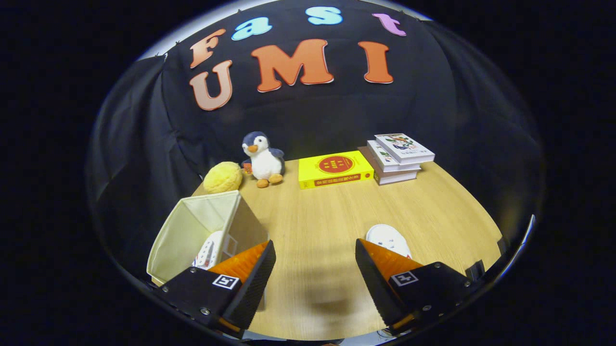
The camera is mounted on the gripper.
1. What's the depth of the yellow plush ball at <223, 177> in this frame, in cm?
It's about 52.3 cm away.
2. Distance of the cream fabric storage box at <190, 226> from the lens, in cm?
30.6 cm or so.
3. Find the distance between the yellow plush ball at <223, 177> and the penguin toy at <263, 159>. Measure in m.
0.172 m
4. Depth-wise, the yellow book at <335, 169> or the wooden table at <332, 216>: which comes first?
The wooden table is closest.
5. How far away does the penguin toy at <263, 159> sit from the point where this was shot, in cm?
It's 55.4 cm away.
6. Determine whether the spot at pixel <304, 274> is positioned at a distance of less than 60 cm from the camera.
yes
